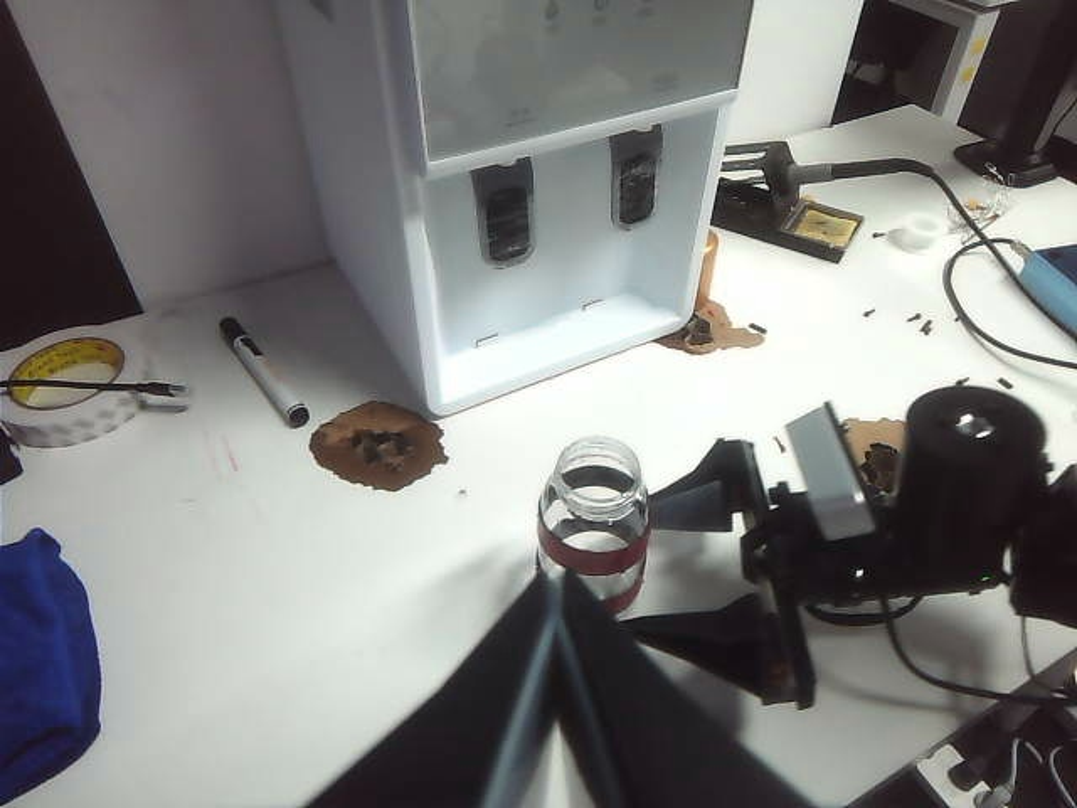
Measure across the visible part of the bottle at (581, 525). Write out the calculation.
Real span: about 6.0 cm
Opposite edges: (539, 525), (648, 525)
Span in pixels = 648 - 539 = 109 px
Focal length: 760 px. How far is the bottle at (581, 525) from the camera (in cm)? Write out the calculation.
Depth = focal length * real span / span in pixels = 760 * 6.0 / 109 = 41.8 cm
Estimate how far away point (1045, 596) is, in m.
0.37
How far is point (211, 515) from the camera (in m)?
0.55
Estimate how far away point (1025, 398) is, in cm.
62.9
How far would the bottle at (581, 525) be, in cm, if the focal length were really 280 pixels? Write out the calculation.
Depth = focal length * real span / span in pixels = 280 * 6.0 / 109 = 15.4 cm
